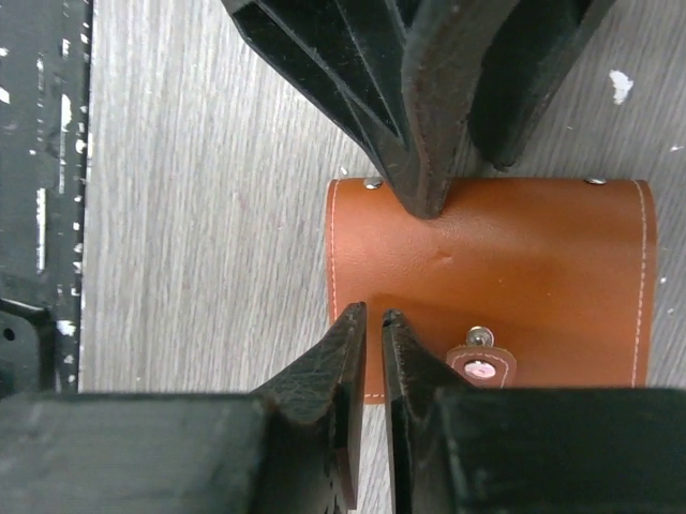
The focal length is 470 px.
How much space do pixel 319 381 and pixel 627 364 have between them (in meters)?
0.105

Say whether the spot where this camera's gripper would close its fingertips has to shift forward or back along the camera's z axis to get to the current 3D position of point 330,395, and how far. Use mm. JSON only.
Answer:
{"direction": "back", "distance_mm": 69}

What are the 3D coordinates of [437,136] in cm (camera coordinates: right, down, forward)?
(2.0, -2.5, 9.7)

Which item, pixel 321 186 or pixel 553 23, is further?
pixel 321 186

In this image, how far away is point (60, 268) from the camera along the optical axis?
0.709ft

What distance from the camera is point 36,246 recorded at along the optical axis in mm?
217

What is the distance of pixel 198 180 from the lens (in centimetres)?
18.9

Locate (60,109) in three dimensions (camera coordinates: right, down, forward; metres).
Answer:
(-0.114, -0.060, 0.197)

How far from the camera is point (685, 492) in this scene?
2.8cm

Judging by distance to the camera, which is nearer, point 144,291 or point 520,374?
point 520,374

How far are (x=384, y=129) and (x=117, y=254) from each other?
14.3cm

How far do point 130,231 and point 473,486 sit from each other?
19.9 centimetres

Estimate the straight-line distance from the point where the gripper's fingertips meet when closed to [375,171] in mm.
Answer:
55

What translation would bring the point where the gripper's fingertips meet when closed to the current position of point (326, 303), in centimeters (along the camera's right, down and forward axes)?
(-1.6, -0.1, 3.8)

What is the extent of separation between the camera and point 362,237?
0.153 metres

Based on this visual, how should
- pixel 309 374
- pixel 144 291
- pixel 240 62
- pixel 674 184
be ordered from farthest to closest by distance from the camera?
pixel 144 291 → pixel 240 62 → pixel 674 184 → pixel 309 374

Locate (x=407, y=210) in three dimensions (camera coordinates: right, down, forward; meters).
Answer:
(0.021, -0.015, 0.146)

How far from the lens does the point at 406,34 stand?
0.068 m

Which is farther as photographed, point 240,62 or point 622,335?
point 240,62

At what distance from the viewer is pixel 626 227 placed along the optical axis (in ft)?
0.438

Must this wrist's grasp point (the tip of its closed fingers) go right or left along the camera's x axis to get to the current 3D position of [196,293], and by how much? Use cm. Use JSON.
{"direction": "left", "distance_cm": 7.1}

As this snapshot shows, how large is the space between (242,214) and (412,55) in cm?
13.0

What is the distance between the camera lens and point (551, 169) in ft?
0.504

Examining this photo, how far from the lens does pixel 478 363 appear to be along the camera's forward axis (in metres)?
0.143

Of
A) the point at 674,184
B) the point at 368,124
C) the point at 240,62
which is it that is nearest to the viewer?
the point at 368,124

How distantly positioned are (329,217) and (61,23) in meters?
0.133

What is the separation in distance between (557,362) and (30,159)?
0.223 meters
